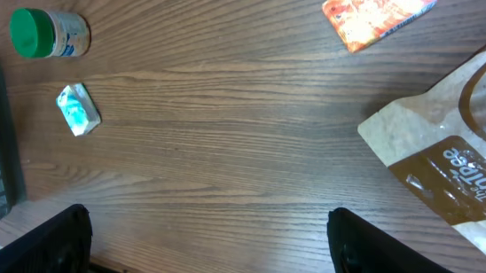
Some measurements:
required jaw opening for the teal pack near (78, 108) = 51mm.
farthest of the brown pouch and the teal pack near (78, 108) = The teal pack.
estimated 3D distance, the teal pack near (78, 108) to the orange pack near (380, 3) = 422mm.
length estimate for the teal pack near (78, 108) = 80mm.
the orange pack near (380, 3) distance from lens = 236mm.
